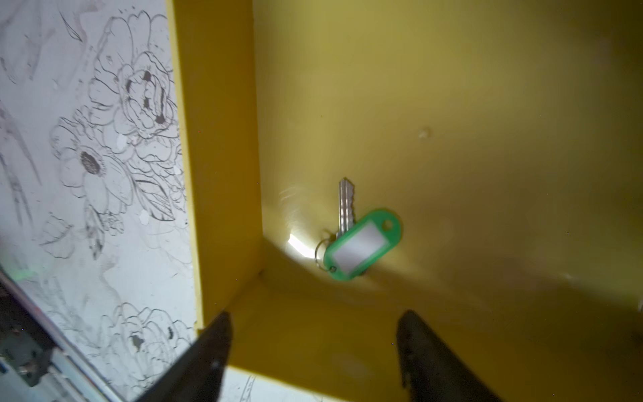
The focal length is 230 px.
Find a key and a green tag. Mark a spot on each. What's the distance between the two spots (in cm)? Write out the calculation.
Key: at (347, 221), depth ≈ 13.1 cm
Green tag: at (373, 236), depth ≈ 12.5 cm
Difference across the image ≈ 1.6 cm
Depth difference = 13.1 - 12.5 = 0.6 cm
Straight-line distance = √(difference across the image² + depth difference²) = √(1.6² + 0.6²) = 1.7 cm
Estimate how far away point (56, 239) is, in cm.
21.6
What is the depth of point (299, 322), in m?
0.125
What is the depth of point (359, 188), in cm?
12.6
